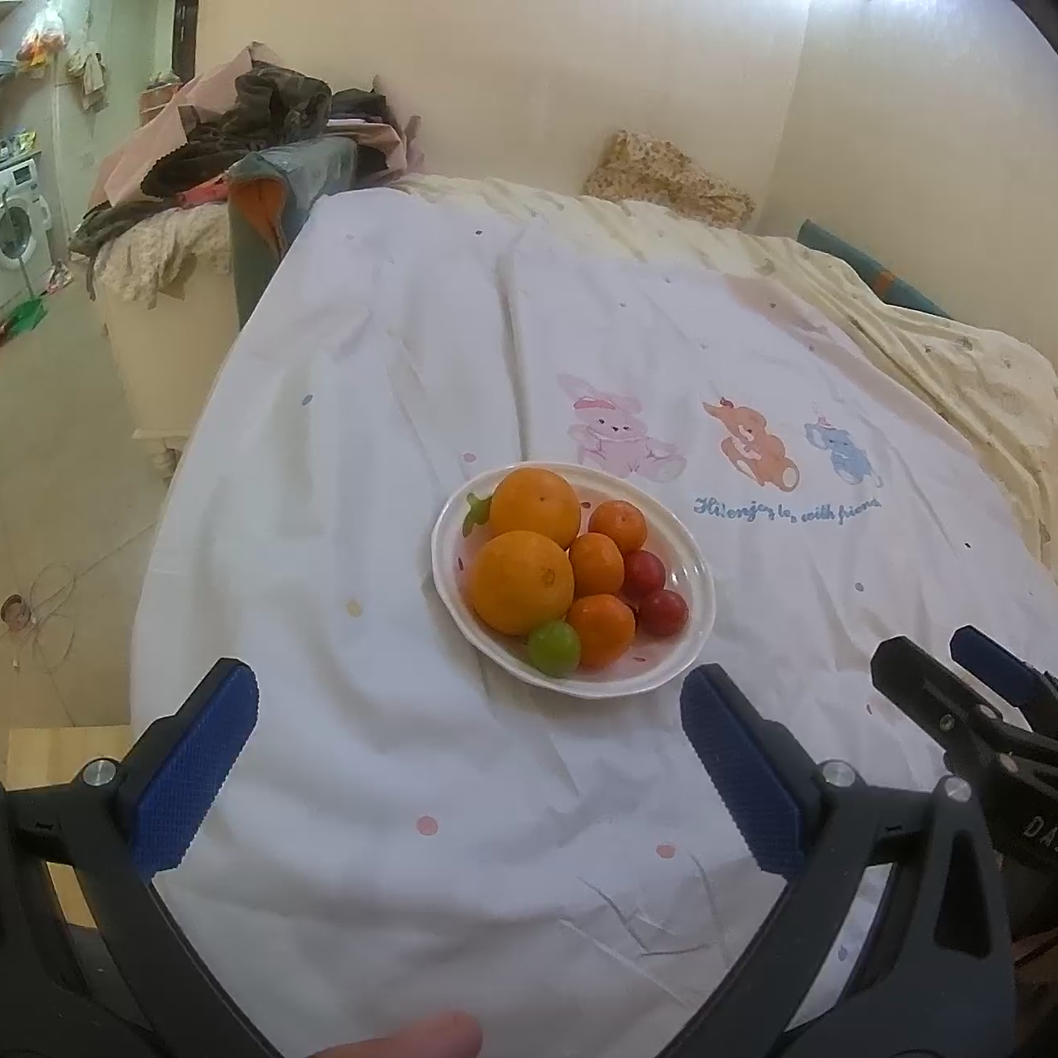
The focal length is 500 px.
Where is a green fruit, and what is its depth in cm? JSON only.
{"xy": [554, 647], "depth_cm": 26.5}
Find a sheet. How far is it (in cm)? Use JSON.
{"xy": [382, 455], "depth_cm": 37.2}
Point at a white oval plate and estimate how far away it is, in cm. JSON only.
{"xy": [697, 586], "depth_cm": 32.6}
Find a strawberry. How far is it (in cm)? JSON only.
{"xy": [663, 614], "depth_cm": 30.1}
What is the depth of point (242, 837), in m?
0.18
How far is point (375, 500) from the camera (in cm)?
33.9
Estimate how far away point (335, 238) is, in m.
0.48
